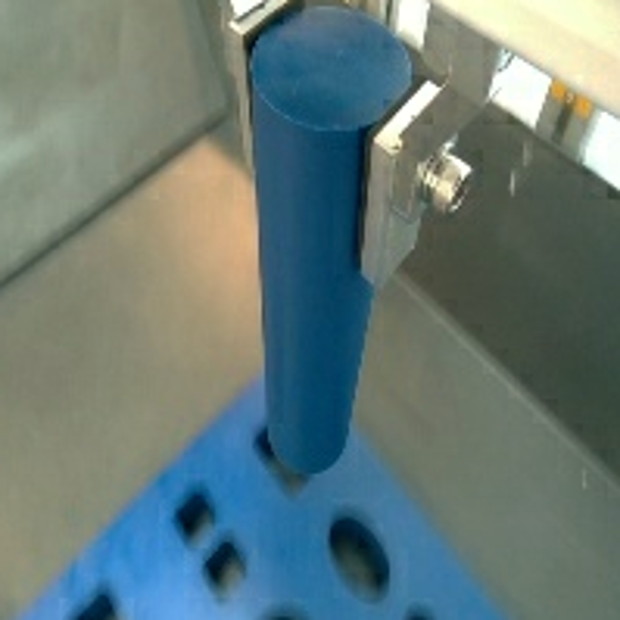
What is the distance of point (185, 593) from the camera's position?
0.981 ft

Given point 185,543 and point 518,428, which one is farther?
point 518,428

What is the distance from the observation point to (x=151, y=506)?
0.321m

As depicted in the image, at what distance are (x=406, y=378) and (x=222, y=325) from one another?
0.555 ft

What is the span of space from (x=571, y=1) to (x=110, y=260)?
0.468 m

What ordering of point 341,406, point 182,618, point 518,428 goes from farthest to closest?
point 518,428 → point 182,618 → point 341,406

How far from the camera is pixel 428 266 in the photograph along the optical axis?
0.453 metres

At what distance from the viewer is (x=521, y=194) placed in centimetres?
35.9

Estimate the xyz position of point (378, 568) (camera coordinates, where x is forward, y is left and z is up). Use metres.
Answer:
(0.341, -0.047, -0.135)

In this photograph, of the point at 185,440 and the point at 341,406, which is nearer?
the point at 341,406

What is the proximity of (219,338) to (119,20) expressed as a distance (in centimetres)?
27.9

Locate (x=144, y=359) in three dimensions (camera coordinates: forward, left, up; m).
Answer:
(0.427, 0.146, -0.033)

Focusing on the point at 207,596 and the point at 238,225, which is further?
the point at 238,225

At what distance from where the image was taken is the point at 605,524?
37.7 centimetres

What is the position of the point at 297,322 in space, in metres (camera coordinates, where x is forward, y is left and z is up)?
(0.153, 0.004, -0.003)

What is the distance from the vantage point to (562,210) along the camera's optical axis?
343 mm

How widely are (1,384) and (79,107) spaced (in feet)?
0.717

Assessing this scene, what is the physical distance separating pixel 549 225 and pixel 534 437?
0.137 m

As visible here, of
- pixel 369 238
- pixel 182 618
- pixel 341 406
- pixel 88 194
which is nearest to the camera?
pixel 369 238

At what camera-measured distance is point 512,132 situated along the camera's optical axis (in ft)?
1.129

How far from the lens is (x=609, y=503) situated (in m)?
0.385

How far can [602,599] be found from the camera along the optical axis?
0.354 meters

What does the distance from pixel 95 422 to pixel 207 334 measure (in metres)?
0.108
